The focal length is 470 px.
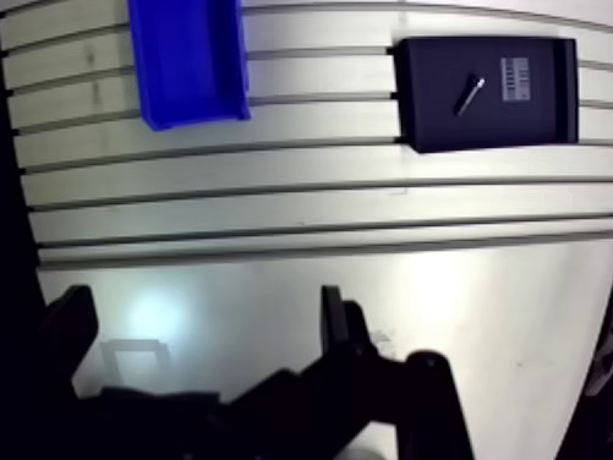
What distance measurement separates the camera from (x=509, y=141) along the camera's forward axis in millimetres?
507

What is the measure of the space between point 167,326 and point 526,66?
21.31 inches

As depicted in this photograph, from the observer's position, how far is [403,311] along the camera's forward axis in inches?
22.62

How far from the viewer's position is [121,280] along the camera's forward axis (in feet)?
1.787

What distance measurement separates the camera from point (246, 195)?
0.526m

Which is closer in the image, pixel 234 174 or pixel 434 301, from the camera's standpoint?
pixel 234 174

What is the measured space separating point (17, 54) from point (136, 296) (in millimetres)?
338

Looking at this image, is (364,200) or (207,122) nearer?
(207,122)

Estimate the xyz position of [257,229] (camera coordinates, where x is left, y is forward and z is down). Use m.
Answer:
(0.057, 0.544, -0.001)

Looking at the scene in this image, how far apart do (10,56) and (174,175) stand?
0.849 ft

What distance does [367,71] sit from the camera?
19.06 inches

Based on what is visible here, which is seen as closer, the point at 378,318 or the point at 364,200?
the point at 364,200

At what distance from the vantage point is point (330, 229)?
0.548 meters

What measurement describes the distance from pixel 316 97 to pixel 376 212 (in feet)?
0.486

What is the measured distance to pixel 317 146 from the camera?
0.512 meters

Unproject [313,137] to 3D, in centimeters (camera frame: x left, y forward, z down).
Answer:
(-0.8, 50.7, -10.1)

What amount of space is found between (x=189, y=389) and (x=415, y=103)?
1.517 ft

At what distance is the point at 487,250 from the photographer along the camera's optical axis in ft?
1.812

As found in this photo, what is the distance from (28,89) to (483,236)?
587mm

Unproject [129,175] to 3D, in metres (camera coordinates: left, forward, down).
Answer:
(0.203, 0.511, -0.064)

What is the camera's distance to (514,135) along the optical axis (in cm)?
50.5
